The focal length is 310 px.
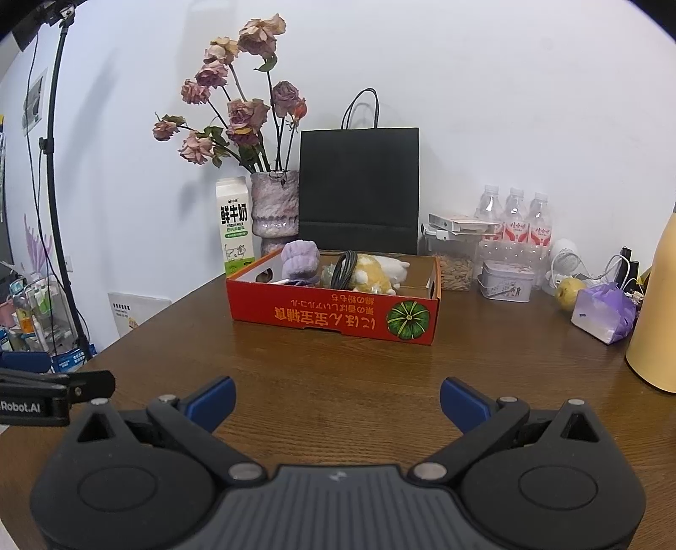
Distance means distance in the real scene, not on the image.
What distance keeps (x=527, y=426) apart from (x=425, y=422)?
0.758 ft

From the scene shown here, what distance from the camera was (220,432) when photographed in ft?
0.897

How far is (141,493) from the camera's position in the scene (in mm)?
42

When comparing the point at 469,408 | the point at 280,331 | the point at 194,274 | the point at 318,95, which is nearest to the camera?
the point at 469,408

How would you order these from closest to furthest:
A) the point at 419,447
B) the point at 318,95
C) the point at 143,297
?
1. the point at 419,447
2. the point at 318,95
3. the point at 143,297

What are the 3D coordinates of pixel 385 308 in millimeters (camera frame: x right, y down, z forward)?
(61, 5, 416)

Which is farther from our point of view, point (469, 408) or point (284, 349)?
point (284, 349)

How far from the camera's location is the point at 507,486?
0.152 feet

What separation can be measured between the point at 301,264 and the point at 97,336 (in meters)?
1.403

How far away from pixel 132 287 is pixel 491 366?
121.0cm

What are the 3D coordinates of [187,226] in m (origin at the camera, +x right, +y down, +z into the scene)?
(-0.466, -0.238, 0.861)

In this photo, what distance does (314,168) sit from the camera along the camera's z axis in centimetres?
60.4

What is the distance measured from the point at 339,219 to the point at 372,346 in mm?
312

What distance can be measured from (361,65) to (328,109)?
5.38 inches

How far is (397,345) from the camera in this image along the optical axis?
427mm

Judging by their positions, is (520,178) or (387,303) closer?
(387,303)

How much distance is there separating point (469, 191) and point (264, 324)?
0.523 metres

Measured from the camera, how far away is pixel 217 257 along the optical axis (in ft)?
2.865

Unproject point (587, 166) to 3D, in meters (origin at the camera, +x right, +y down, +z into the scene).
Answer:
(0.582, -0.326, 0.513)

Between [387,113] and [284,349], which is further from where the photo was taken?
[387,113]

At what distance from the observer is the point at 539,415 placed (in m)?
0.078

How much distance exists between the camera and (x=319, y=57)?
582 millimetres

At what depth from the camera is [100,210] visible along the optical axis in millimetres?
938
